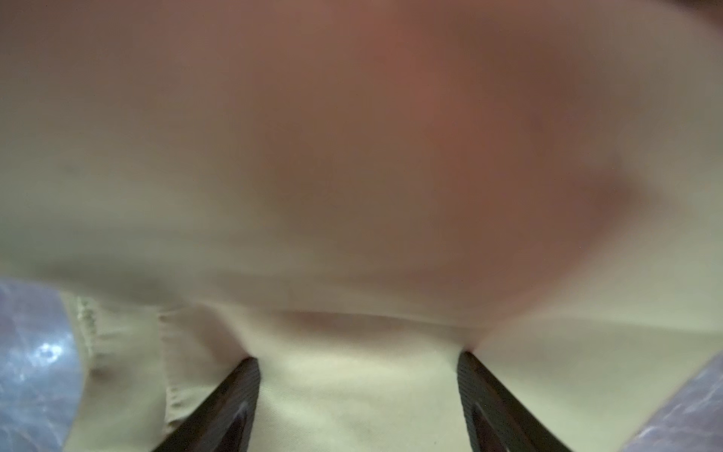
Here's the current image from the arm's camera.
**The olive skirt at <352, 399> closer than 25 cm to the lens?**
yes

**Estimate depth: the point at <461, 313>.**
around 9.7 cm

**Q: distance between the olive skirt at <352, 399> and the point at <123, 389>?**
around 8.7 cm

